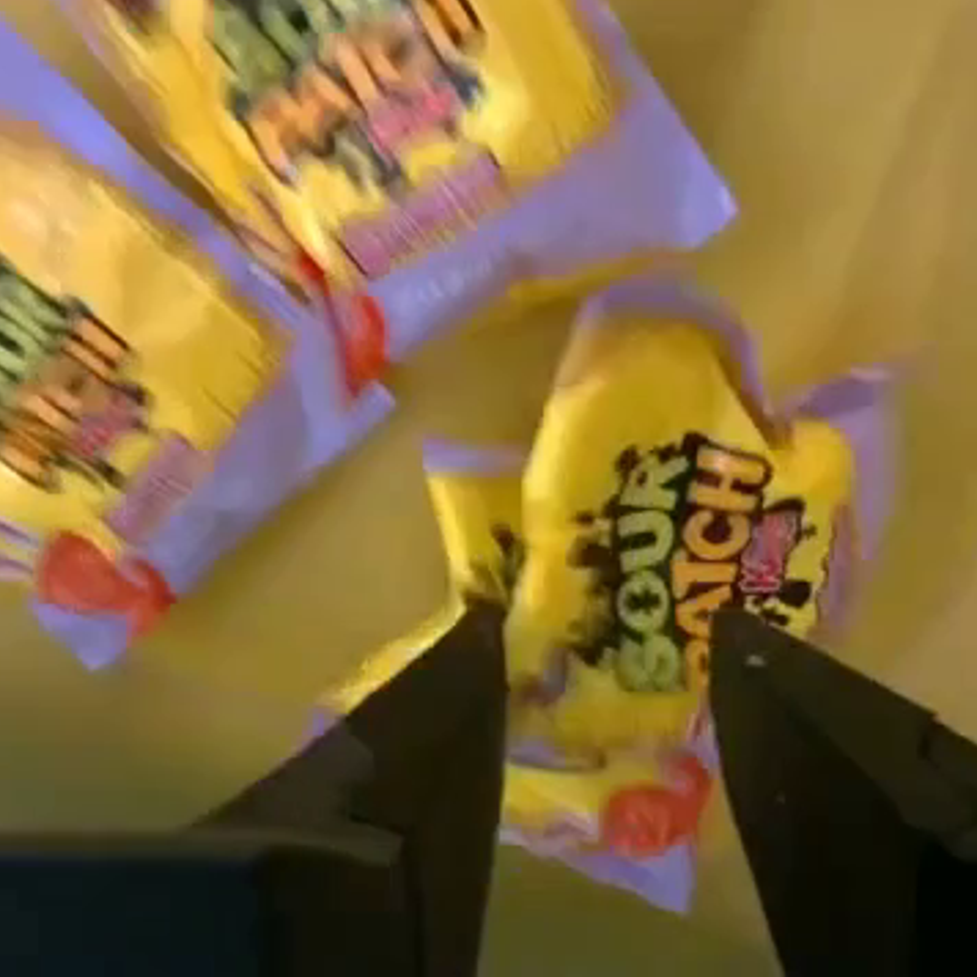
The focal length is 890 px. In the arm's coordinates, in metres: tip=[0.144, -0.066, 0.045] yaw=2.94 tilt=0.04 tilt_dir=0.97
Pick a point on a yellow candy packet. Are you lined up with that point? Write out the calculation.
Yellow candy packet: at (6, 322)
Going straight down, the gripper lands at: (602, 570)
Error right in the image ≈ -0.094 m
Error up in the image ≈ 0.032 m
Image right, in the arm's axes = (cos(yaw), sin(yaw)) = (cos(2.94), sin(2.94)) = (-0.980, 0.200)
Image up, in the arm's axes = (-sin(yaw), cos(yaw)) = (-0.200, -0.980)
Move = error right × image right + error up × image up = -0.094 × (-0.980, 0.200) + 0.032 × (-0.200, -0.980) = (0.086, -0.050) m
Goal = tip + move = (0.144, -0.066) + (0.086, -0.050) = (0.230, -0.116) m
Distance to move = √(0.086² + (-0.050)²) = 0.099 m
Lined up (within 0.02 m)? 0.099 ≥ 0.02, so no
